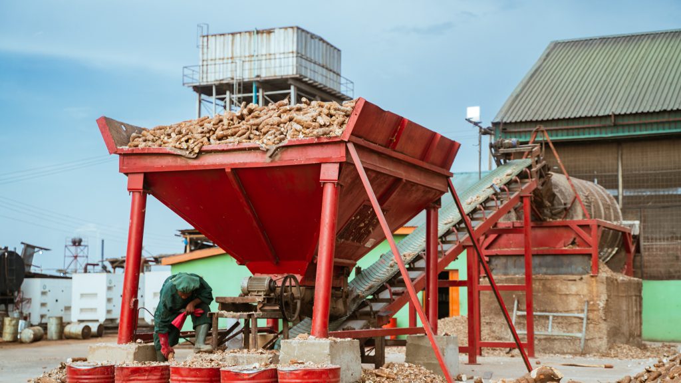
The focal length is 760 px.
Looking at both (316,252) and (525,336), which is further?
(525,336)

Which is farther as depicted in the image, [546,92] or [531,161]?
[546,92]

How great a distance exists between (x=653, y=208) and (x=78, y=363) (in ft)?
74.1

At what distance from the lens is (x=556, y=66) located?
31.5 m

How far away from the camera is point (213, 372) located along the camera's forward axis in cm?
800

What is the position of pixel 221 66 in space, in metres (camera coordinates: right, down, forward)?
(-7.97, -8.33, 50.91)

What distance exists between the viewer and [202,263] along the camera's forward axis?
2480 cm

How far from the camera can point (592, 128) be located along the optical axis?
1078 inches

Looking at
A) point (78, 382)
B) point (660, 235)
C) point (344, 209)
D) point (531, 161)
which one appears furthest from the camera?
point (660, 235)

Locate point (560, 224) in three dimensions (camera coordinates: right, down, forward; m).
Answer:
(5.37, 0.80, 18.56)

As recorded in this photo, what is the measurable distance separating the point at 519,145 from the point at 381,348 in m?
8.87

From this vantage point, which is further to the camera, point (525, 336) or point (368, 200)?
point (525, 336)

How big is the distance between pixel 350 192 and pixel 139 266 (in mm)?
2911

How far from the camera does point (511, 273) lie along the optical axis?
18.7 m

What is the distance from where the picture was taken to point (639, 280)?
803 inches

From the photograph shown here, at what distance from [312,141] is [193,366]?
2955mm

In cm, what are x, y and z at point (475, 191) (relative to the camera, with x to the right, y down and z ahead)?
(302, 1, 1712)

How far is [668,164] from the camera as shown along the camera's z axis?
26.7 meters

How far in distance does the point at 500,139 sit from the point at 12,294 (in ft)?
60.0

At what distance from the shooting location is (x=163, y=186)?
407 inches

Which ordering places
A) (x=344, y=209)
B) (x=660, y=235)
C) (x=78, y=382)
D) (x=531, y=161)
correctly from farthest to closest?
(x=660, y=235), (x=531, y=161), (x=344, y=209), (x=78, y=382)

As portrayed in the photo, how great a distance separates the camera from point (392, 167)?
1034 cm

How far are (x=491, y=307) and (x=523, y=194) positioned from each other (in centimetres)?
346
